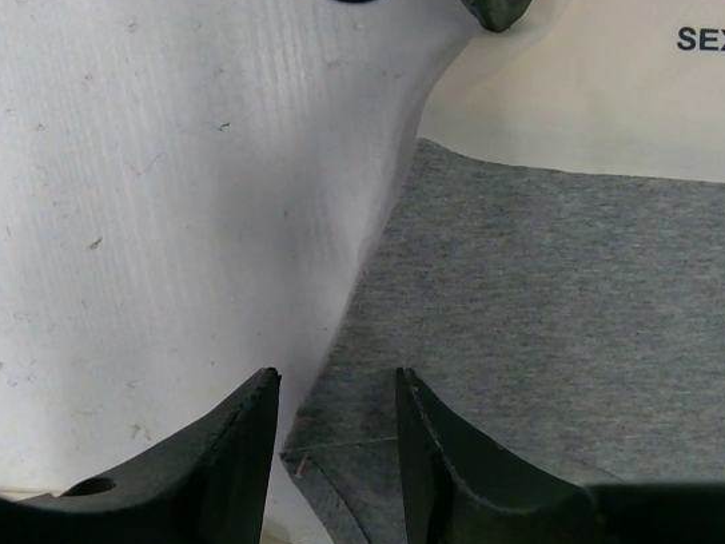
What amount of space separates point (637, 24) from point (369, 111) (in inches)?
3.16

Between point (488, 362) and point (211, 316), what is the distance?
83 mm

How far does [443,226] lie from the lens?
0.151 metres

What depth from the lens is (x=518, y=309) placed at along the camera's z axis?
0.494ft

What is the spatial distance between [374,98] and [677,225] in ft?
0.312

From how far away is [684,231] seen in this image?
5.85 inches

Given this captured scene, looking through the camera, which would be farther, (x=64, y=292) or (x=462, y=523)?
(x=64, y=292)

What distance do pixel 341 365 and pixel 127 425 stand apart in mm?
69

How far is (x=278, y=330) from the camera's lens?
0.155m

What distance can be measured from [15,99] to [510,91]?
5.73 inches

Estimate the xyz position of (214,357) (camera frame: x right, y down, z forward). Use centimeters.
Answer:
(-4.5, 2.6, 15.7)

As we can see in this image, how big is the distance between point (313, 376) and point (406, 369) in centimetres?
2.9

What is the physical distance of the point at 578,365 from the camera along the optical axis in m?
0.150

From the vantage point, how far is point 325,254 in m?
0.154

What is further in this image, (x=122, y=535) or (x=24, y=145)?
(x=24, y=145)

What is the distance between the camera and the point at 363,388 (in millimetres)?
154

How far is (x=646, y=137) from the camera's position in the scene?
5.82 inches

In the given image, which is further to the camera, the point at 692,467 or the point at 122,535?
the point at 692,467

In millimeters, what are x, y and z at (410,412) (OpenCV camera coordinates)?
(10, 29, 109)

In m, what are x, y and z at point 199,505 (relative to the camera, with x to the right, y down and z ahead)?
(-0.022, 0.031, 0.068)

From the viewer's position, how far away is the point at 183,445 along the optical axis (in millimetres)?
87
